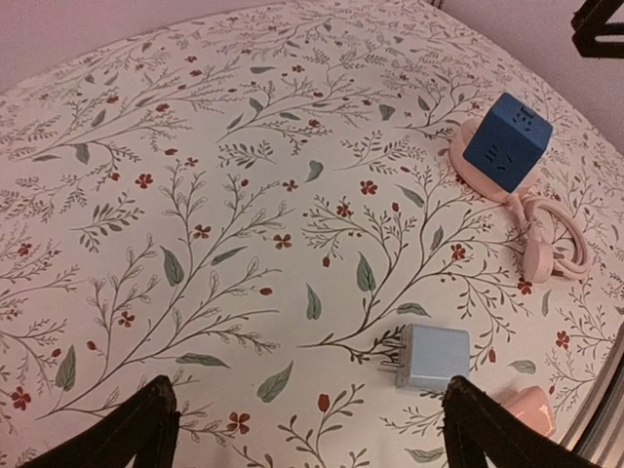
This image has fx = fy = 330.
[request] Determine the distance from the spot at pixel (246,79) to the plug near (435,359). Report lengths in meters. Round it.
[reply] About 0.35 meters.
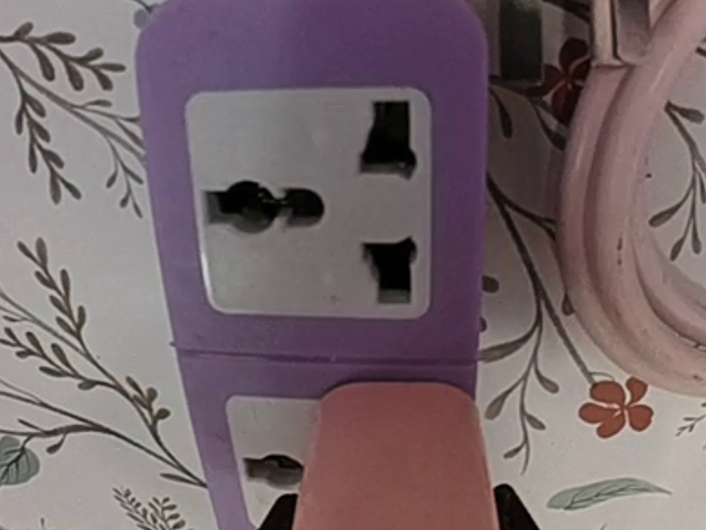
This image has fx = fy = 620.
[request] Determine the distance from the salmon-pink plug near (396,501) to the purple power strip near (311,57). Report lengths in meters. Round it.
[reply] About 0.06 meters.
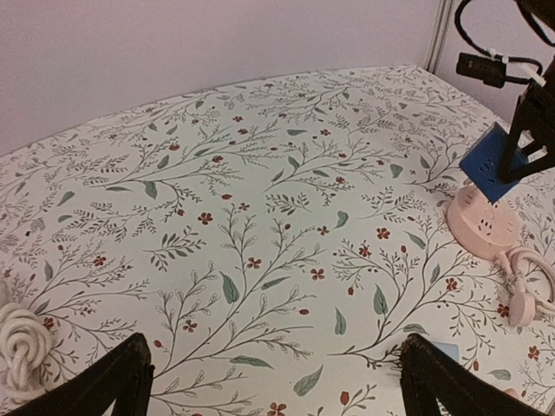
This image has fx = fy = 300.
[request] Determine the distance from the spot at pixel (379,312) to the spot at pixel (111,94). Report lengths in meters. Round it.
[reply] About 0.54 meters.
